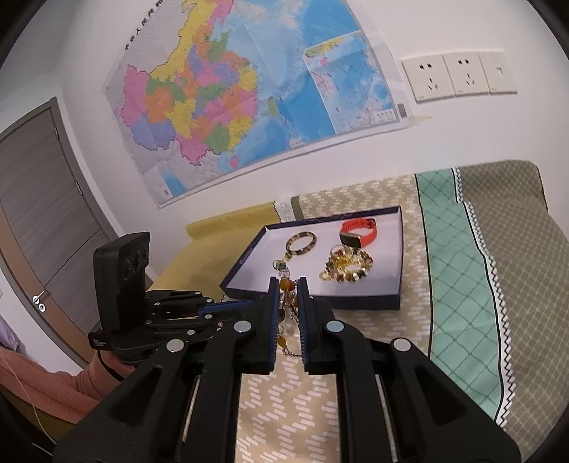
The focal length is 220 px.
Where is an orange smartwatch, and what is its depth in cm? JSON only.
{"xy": [352, 240], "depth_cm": 34.2}
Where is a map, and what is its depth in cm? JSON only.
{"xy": [220, 87], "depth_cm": 42.4}
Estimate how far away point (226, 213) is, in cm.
66.2
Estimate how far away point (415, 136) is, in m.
0.34
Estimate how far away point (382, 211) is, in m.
0.36
